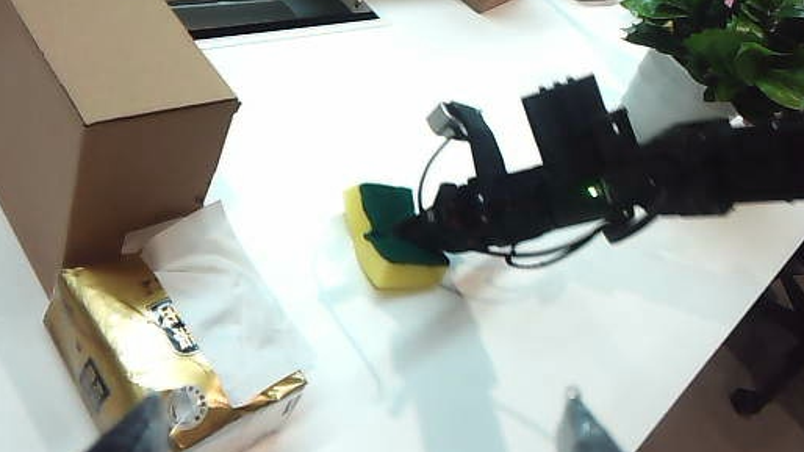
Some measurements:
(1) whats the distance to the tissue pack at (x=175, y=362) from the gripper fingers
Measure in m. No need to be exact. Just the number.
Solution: 0.35
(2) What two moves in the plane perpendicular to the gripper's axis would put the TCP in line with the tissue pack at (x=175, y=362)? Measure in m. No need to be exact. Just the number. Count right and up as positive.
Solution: -0.14, -0.23
